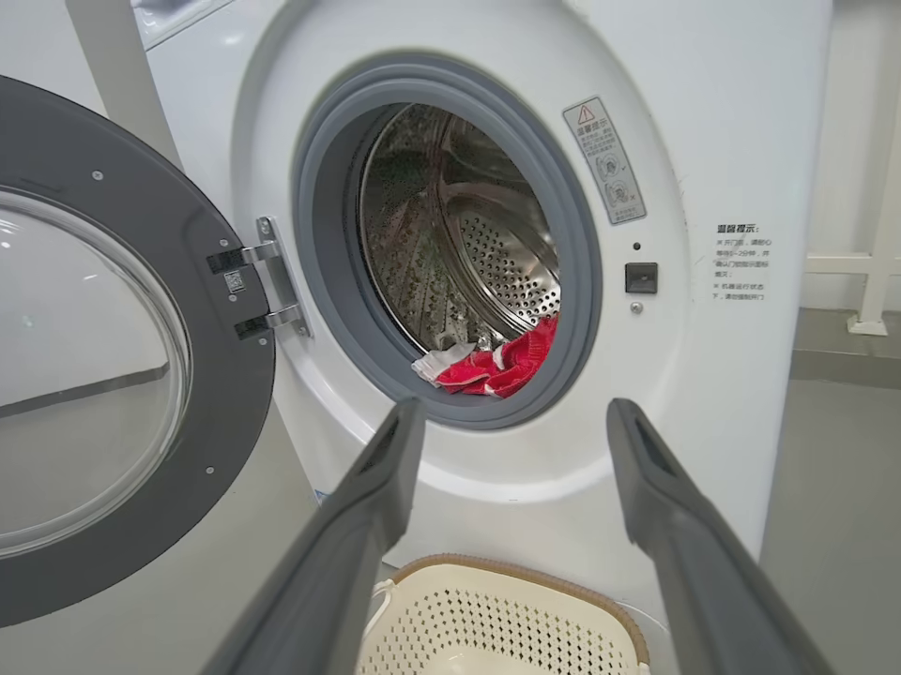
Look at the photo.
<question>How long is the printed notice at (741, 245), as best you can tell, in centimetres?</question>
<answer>4.7cm</answer>
